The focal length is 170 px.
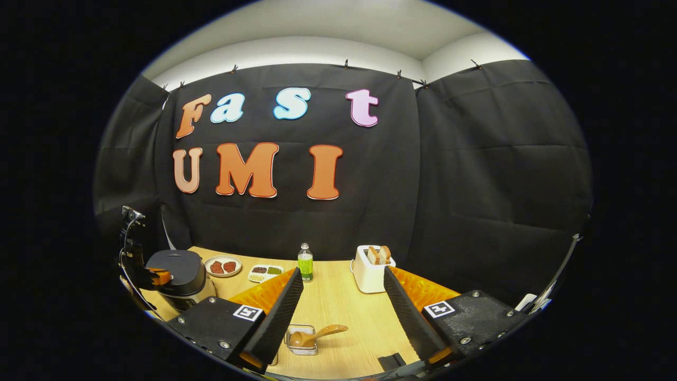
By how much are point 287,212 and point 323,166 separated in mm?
337

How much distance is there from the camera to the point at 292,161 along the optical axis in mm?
838

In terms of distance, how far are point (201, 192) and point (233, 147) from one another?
37.7cm

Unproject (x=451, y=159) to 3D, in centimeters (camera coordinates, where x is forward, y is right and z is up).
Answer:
(76.7, 61.2, 22.1)

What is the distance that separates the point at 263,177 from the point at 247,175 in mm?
96

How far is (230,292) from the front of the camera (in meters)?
0.467

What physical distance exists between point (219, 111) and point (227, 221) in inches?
30.43

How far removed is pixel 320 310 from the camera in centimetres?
45.8

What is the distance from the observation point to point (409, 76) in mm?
936

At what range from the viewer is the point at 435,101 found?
0.834 metres

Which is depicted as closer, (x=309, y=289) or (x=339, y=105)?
(x=309, y=289)

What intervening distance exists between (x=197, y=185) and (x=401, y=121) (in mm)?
1340

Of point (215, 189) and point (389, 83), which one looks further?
point (389, 83)

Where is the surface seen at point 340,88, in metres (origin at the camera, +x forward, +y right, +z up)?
(0.826, -0.001, 0.715)

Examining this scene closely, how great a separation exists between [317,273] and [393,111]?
43.91 inches

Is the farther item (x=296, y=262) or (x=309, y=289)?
(x=296, y=262)

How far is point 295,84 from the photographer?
2.555ft

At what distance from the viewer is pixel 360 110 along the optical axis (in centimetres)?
86.2

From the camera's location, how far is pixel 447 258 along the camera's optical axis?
71.8cm

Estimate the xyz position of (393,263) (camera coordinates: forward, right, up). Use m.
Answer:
(0.555, 0.196, -0.287)

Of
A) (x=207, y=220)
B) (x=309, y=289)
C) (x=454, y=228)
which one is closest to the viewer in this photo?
(x=309, y=289)

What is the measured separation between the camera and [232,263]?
2.250 feet

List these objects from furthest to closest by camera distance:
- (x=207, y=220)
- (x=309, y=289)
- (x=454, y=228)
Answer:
(x=207, y=220) → (x=454, y=228) → (x=309, y=289)
